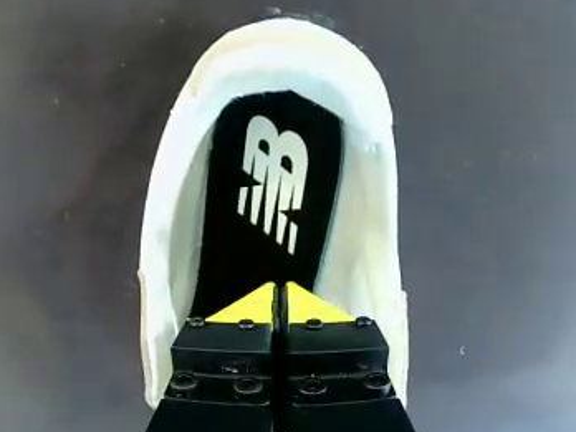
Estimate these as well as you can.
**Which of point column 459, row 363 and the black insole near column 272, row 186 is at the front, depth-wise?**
Closer: the black insole near column 272, row 186

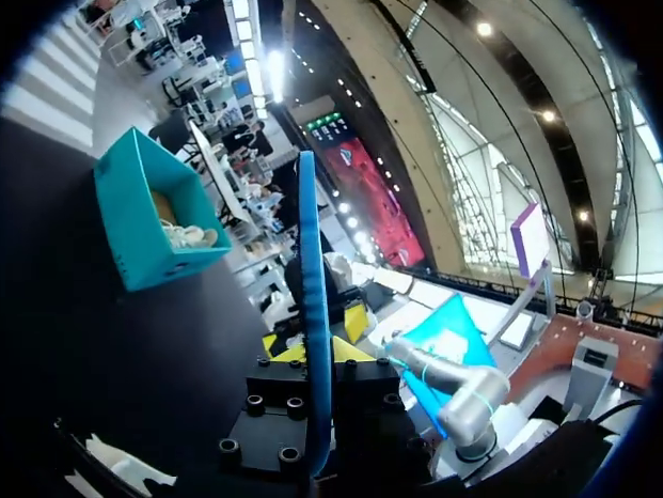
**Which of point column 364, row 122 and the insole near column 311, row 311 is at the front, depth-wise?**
Closer: the insole near column 311, row 311

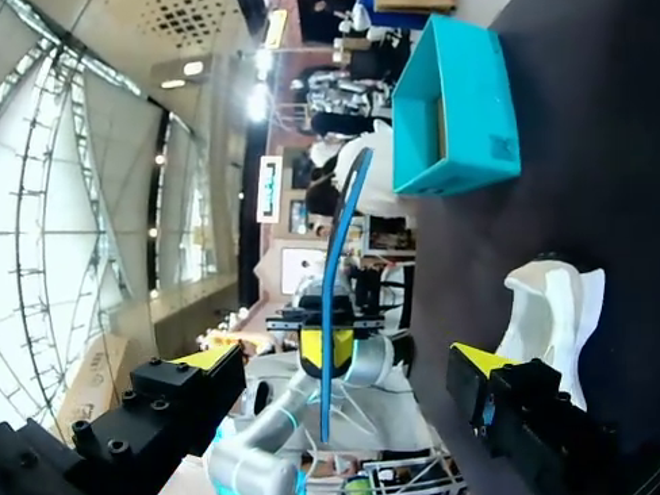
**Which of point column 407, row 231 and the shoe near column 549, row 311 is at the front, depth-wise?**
Closer: the shoe near column 549, row 311

